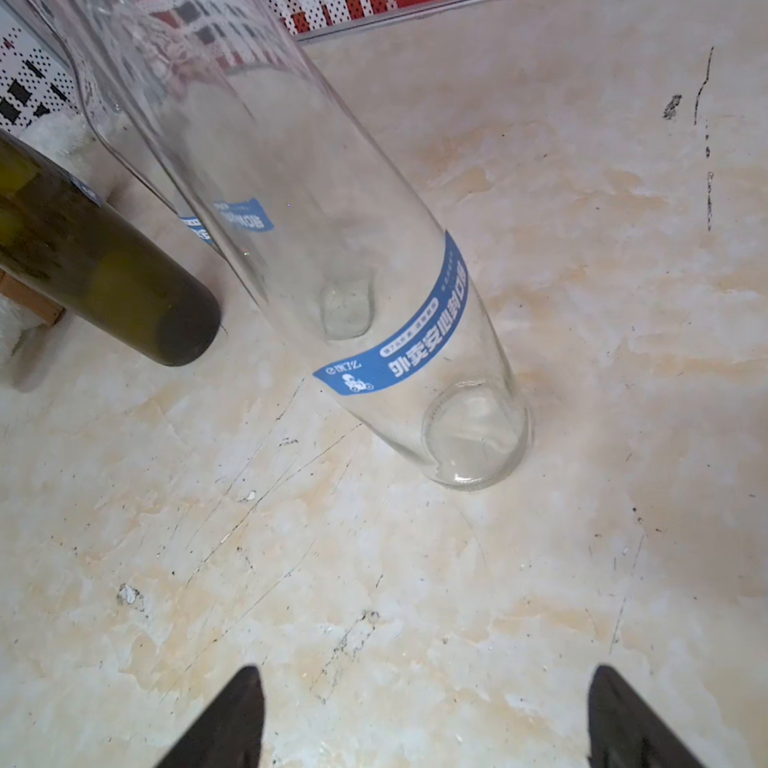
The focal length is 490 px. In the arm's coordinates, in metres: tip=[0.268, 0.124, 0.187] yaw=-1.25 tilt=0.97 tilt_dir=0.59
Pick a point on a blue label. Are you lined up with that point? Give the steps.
Blue label: at (400, 356)
Spot straight below the gripper: (547, 688)
Error right in the image ~ -0.023 m
Error up in the image ~ 0.101 m
Image right, in the arm's axes = (cos(yaw), sin(yaw)) = (cos(-1.25), sin(-1.25)) = (0.315, -0.949)
Image up, in the arm's axes = (-sin(yaw), cos(yaw)) = (0.949, 0.315)
Move = error right * image right + error up * image up = -0.023 * (0.315, -0.949) + 0.101 * (0.949, 0.315) = (0.089, 0.054) m
Goal = tip + move = (0.268, 0.124) + (0.089, 0.054) = (0.357, 0.178) m
Length of the move = sqrt(0.089**2 + 0.054**2) = 0.104 m
Lined up (within 0.02 m)? 0.104 >= 0.02, so no
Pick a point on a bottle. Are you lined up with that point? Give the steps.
Bottle: at (20, 210)
Spot straight below the gripper: (547, 688)
Error right in the image ~ -0.273 m
Error up in the image ~ 0.244 m
Image right, in the arm's axes = (cos(yaw), sin(yaw)) = (cos(-1.25), sin(-1.25)) = (0.315, -0.949)
Image up, in the arm's axes = (-sin(yaw), cos(yaw)) = (0.949, 0.315)
Move = error right * image right + error up * image up = -0.273 * (0.315, -0.949) + 0.244 * (0.949, 0.315) = (0.146, 0.336) m
Goal = tip + move = (0.268, 0.124) + (0.146, 0.336) = (0.414, 0.460) m
Length of the move = sqrt(0.146**2 + 0.336**2) = 0.366 m
Lined up (within 0.02 m)? 0.366 >= 0.02, so no
